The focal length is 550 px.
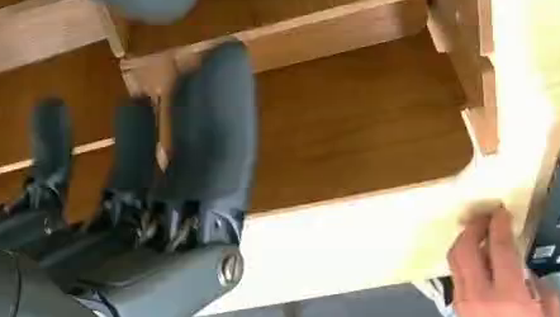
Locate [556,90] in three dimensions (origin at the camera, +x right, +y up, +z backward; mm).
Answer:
(170, 43, -371)

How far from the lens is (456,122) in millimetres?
209

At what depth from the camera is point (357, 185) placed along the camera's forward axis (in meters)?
0.202

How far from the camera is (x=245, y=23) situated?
16.9 centimetres

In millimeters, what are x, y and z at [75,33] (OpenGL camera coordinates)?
(-90, 55, -229)

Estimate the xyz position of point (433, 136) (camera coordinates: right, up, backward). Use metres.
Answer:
(0.054, 0.008, -0.207)

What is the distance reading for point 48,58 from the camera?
237mm

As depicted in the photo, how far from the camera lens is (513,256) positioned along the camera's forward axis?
1.567ft

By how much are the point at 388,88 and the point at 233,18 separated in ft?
0.261

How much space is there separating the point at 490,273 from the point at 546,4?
0.819ft

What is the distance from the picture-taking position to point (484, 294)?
18.74 inches

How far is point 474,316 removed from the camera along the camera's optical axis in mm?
480

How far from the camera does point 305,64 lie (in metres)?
0.246

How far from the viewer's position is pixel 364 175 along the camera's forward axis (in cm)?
20.4
